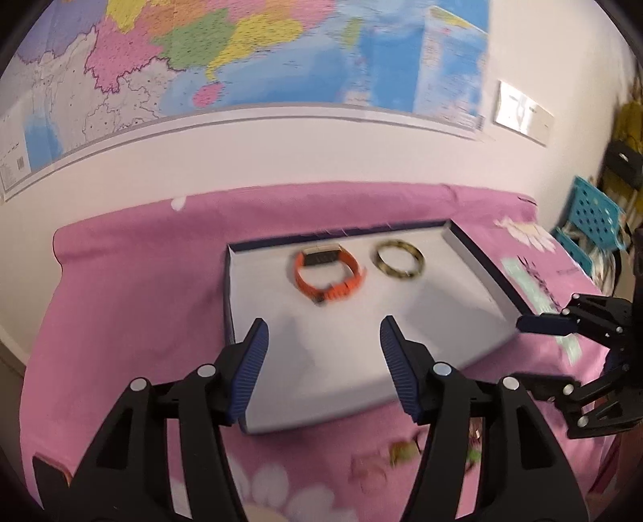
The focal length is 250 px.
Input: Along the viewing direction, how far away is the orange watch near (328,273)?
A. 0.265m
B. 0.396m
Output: A.
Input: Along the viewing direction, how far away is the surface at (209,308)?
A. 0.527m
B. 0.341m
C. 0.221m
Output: C.
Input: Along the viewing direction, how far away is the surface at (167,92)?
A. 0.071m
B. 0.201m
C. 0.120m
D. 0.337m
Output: B.
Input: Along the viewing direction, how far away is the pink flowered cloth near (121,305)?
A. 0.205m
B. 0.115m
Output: A.
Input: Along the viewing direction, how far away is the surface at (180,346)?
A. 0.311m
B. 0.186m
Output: B.
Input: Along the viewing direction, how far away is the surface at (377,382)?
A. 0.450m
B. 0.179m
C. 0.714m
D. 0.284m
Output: B.
